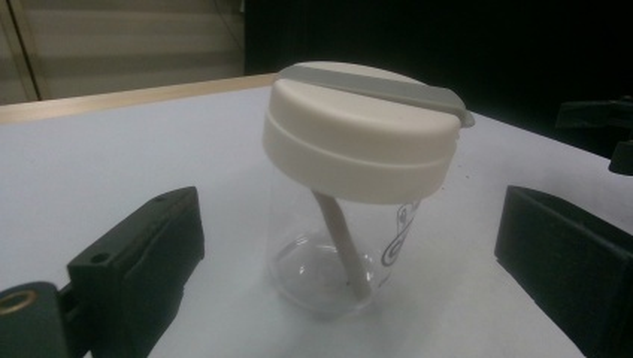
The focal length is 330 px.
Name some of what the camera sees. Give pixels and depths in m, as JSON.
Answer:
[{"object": "pale stick", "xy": [339, 242], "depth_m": 0.139}, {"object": "grey strip", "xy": [373, 82], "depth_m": 0.138}]

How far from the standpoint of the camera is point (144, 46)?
1354 millimetres

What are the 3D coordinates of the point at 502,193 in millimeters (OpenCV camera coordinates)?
(183, 14, 318)

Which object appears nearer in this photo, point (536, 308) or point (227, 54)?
point (536, 308)

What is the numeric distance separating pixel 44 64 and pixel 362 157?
1491 millimetres

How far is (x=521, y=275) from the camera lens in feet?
0.282

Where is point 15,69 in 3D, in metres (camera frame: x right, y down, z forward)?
(-1.025, -0.375, 1.097)

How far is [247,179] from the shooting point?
0.882 feet

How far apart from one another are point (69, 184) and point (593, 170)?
55.4 centimetres

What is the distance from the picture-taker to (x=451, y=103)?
0.128 m

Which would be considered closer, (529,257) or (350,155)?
(529,257)

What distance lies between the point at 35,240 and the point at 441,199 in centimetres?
29.4

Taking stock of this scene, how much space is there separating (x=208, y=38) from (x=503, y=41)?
1299mm

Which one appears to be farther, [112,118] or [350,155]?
[112,118]

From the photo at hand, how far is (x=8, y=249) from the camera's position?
17.7cm

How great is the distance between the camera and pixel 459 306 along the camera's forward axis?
19.3cm

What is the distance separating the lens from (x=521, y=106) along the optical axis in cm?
71.6

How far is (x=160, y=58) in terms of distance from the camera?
1.424 m
